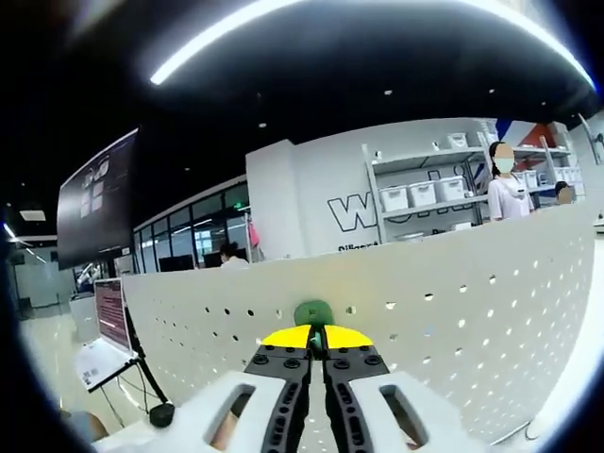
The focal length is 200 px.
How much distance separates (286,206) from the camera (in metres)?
2.60

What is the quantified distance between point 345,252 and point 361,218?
252.8 centimetres

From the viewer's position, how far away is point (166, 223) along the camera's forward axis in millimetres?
4247

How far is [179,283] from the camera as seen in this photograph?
165mm

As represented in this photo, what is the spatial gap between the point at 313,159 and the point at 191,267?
2421 mm

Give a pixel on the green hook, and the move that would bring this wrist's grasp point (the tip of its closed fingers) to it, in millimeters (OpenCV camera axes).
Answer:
[312, 312], offset (-12, -4, -7)

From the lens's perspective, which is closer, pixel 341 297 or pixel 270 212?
pixel 341 297

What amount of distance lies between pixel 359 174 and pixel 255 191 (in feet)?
4.83

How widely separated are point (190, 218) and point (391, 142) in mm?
4335

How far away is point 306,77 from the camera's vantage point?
1.62 m

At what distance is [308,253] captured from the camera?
265.1 centimetres

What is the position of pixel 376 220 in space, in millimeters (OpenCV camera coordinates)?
(812, -157, 2512)

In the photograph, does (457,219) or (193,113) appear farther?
(457,219)

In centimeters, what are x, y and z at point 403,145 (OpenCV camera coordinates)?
(125.5, -121.1, 240.6)

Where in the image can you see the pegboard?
[453, 302]

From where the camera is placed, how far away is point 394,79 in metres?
1.65

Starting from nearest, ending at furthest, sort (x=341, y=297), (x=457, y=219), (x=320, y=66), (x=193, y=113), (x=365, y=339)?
1. (x=365, y=339)
2. (x=341, y=297)
3. (x=320, y=66)
4. (x=193, y=113)
5. (x=457, y=219)

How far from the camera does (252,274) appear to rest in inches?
5.46

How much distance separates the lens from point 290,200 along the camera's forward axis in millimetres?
2592
